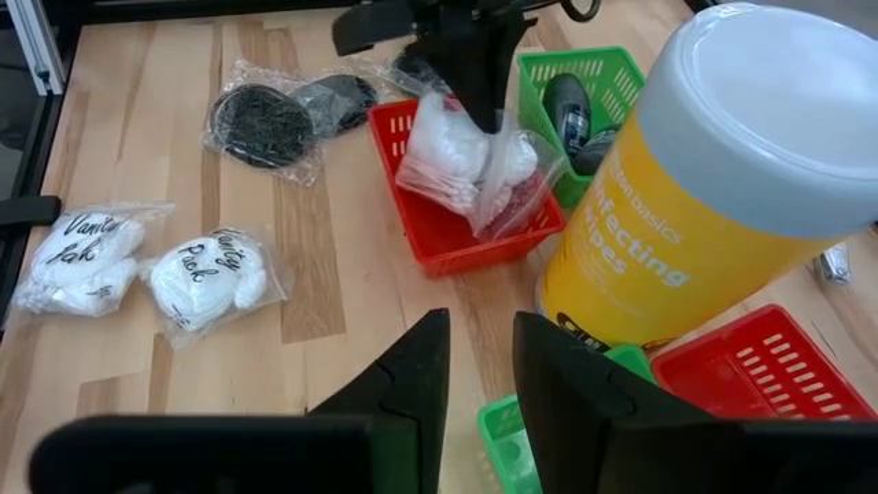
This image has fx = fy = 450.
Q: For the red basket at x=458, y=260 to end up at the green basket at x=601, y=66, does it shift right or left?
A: Right.
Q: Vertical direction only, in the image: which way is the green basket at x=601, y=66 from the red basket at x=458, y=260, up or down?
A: Up.
